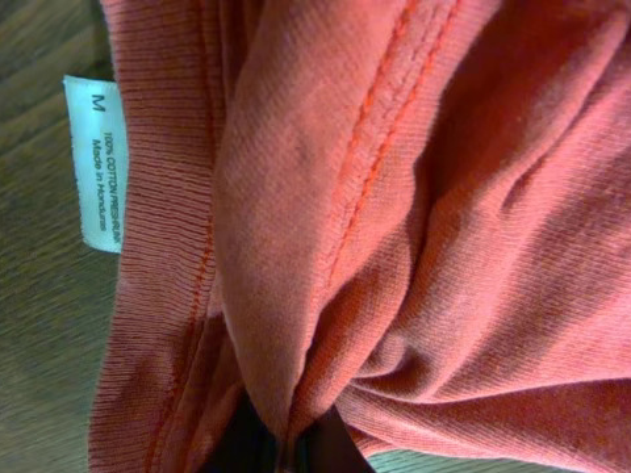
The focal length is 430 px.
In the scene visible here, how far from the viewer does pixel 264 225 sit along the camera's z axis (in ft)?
0.240

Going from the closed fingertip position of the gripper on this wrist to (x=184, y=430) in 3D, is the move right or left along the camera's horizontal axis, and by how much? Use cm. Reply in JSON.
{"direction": "left", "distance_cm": 2.4}

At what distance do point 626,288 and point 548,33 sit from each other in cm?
5.0

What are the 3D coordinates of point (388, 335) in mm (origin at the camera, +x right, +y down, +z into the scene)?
(15, 21, 89)

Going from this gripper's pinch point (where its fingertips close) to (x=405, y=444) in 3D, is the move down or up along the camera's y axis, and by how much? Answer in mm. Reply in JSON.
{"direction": "down", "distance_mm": 18}

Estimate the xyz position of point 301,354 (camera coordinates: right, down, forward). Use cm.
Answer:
(-0.3, 2.2, 8.1)

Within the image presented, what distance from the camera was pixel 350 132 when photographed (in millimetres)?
71

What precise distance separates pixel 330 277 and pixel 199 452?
0.054 m

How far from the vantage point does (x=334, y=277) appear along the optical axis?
0.083 meters

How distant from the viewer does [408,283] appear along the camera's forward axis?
0.282ft

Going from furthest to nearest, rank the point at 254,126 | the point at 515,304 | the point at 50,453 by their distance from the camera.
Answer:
the point at 50,453 > the point at 515,304 > the point at 254,126

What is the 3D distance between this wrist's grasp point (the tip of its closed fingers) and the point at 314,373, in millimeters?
16

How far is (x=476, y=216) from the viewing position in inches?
3.09

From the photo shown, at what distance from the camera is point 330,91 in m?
0.067

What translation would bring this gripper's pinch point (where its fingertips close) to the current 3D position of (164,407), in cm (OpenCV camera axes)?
(-2.9, 0.6, 0.3)

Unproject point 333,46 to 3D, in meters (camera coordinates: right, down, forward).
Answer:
(0.003, -0.029, 0.065)

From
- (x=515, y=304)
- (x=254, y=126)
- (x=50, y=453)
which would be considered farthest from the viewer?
(x=50, y=453)

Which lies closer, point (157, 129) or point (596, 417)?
point (157, 129)

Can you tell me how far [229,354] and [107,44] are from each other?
6.5 cm

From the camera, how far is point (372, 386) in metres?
0.096

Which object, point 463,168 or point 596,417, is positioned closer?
point 463,168

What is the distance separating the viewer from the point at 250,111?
0.224ft

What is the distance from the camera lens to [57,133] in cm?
7.7

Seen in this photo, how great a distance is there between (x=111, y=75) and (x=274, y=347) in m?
0.057

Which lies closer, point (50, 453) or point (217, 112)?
point (217, 112)

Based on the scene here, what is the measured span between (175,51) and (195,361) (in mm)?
64
